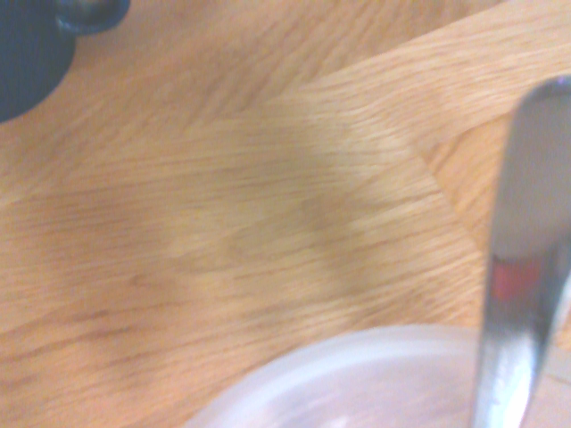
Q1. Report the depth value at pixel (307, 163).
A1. 22.2 centimetres

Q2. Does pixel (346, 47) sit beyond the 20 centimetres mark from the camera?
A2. yes

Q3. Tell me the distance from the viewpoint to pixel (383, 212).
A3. 21.5 centimetres

